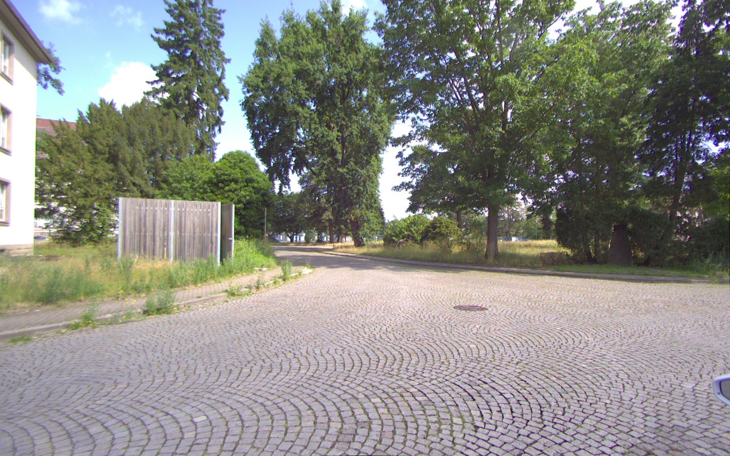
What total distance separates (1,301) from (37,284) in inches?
34.0

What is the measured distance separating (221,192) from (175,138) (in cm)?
953

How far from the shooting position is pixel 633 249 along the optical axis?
22.4m

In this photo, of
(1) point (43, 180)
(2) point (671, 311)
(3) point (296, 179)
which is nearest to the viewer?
(2) point (671, 311)

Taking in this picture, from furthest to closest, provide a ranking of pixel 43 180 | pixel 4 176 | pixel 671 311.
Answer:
1. pixel 43 180
2. pixel 4 176
3. pixel 671 311

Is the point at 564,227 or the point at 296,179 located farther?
the point at 296,179

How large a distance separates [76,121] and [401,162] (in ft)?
74.5

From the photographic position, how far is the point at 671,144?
1936 cm

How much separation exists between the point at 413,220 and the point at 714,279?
23.9 m

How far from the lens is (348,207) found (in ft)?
128

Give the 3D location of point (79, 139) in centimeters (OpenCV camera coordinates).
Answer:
(-2037, -619, 2648)

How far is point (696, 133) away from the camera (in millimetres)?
20645

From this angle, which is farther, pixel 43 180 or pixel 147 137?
pixel 147 137

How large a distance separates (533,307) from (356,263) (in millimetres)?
13221

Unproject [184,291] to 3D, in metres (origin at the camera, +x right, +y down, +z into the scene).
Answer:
(-5.02, 1.60, 10.24)

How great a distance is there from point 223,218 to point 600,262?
19642 mm

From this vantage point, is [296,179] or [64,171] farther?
[296,179]

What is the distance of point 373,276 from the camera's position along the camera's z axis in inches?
564

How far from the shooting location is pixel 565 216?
899 inches

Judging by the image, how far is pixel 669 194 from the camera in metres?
20.5

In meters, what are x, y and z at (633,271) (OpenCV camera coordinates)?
(11.99, 1.78, 16.85)

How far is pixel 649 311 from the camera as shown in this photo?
7857mm

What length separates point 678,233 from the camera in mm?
20637
